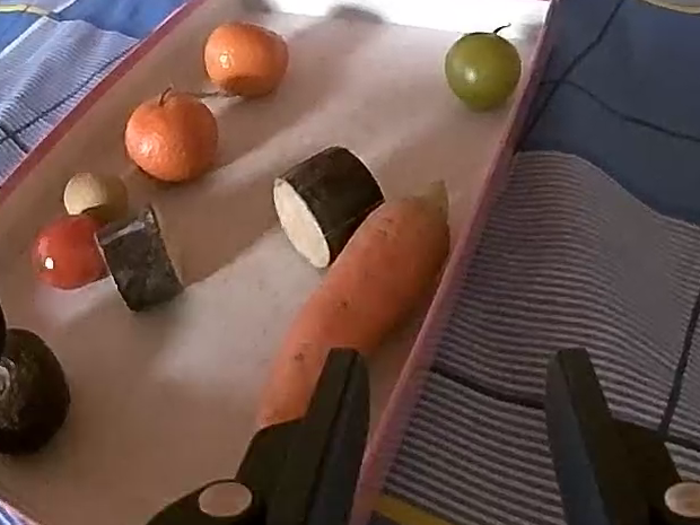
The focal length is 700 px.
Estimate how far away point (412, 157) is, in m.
0.287
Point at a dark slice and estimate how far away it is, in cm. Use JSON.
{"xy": [330, 192], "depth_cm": 22.8}
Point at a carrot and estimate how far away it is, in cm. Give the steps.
Location: (392, 259)
Endpoints: (319, 283), (390, 334)
Apparent size = sqrt((390 - 319)^2 + (334 - 283)^2) = 87 px
Real size: about 2.7 cm
Depth = focal length * real size / apparent size = 700 * 2.7 / 87 = 21.7 cm
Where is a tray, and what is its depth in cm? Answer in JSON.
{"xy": [166, 385], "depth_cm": 20.9}
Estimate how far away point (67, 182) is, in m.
0.276
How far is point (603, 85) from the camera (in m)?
0.322
